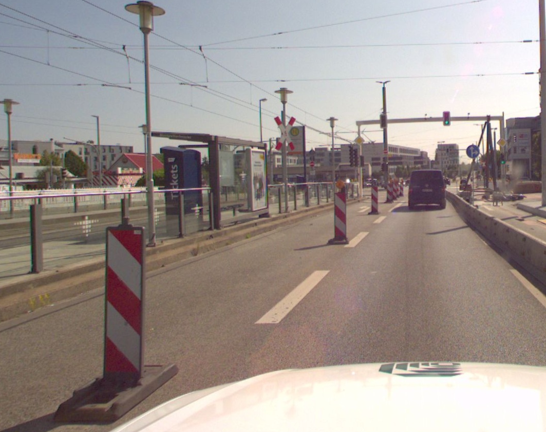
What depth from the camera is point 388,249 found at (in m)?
10.5

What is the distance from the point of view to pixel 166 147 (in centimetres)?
1248

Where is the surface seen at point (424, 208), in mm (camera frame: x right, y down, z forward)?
(7609, -325, 24101)

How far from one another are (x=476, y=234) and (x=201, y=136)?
737cm

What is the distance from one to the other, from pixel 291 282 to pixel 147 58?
5.29 metres

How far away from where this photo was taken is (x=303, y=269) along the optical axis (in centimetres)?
870

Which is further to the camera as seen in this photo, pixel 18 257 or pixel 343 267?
pixel 18 257

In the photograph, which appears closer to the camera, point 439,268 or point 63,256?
point 439,268

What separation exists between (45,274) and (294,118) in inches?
489

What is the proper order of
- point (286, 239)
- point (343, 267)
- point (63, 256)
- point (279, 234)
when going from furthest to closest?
1. point (279, 234)
2. point (286, 239)
3. point (63, 256)
4. point (343, 267)

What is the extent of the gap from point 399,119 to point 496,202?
11728mm

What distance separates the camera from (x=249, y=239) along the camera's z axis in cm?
1322

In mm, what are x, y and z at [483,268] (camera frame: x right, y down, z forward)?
(3412, 886, 7651)

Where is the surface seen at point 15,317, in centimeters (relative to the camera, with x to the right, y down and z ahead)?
(-272, 108, 676)

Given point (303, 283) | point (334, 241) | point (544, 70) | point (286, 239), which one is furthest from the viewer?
point (544, 70)

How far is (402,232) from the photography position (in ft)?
44.7

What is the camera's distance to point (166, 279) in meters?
8.52

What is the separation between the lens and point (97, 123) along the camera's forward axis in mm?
57433

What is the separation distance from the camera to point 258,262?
9.62 metres

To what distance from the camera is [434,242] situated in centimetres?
1111

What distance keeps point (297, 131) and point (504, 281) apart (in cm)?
1708

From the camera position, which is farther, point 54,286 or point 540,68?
point 540,68

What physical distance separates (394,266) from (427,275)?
1.00 m
